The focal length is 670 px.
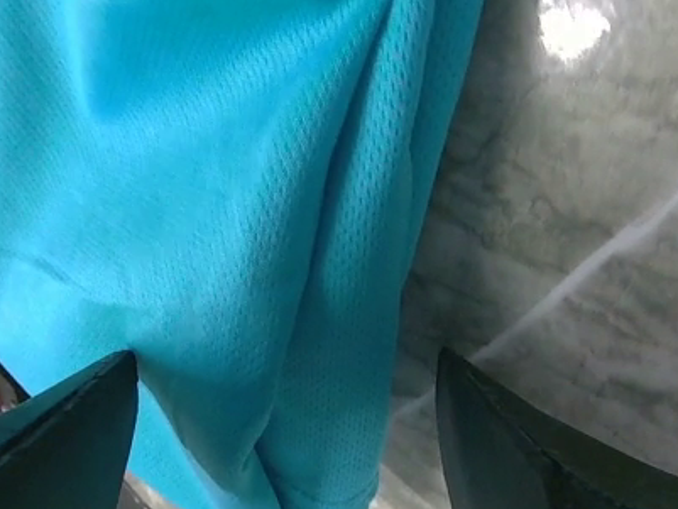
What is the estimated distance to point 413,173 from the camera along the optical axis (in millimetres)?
114

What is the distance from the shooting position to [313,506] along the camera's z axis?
0.455 feet

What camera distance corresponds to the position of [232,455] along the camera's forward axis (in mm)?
130

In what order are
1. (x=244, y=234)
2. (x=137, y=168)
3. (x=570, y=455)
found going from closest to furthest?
(x=570, y=455) → (x=244, y=234) → (x=137, y=168)

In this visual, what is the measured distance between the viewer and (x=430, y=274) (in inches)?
5.58

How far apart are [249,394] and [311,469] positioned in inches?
0.91

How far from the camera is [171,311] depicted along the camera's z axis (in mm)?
129

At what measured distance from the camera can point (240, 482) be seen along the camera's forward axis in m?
0.135

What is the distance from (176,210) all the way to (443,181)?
51 mm

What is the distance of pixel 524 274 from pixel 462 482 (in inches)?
1.57

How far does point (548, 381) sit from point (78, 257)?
0.105m

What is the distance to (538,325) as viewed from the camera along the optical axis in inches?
5.02

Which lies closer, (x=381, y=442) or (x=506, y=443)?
(x=506, y=443)

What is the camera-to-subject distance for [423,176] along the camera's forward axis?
4.55 inches

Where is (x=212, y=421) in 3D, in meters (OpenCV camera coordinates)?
(-0.025, 0.033, 0.129)

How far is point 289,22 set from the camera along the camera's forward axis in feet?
0.338

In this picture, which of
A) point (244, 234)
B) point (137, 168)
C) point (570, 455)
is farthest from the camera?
point (137, 168)

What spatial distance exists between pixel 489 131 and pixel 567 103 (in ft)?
0.049

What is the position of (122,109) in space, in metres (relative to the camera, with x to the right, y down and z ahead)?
(-0.043, -0.029, 0.132)

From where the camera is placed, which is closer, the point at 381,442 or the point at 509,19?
the point at 509,19

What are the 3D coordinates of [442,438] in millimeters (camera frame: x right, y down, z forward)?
(22, 39, 140)
